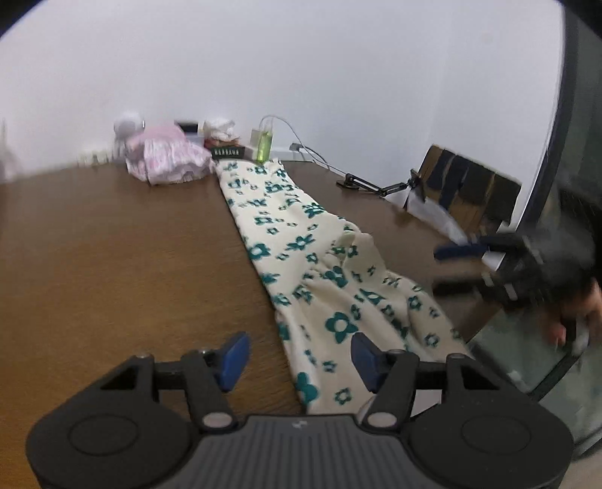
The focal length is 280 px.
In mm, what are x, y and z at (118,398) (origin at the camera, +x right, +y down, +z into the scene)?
(-48, 34, 57)

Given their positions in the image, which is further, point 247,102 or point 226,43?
point 247,102

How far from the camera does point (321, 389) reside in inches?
6.89

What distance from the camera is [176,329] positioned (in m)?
0.20

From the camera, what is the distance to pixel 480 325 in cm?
28.4

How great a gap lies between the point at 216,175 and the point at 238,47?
420 millimetres

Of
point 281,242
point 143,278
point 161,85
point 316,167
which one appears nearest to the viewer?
point 143,278

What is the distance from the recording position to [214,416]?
2.32 inches

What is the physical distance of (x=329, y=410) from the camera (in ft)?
0.53

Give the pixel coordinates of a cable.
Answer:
[321,162]

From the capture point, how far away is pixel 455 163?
2.805ft

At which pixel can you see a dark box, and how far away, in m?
[227, 151], 0.680 m

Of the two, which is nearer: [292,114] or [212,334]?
[212,334]

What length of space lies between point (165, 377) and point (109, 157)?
729mm

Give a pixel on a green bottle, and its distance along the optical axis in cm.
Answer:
[262,146], 70.0 cm

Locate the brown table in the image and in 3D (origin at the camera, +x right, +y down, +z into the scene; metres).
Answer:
(113, 255), at (-0.209, -0.018, 0.262)

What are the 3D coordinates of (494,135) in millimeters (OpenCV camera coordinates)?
(875, -613, 910)

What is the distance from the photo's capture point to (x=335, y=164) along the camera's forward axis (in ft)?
3.24

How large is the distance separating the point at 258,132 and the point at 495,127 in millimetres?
1044

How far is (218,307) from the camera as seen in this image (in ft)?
0.78

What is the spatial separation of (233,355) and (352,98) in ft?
3.35
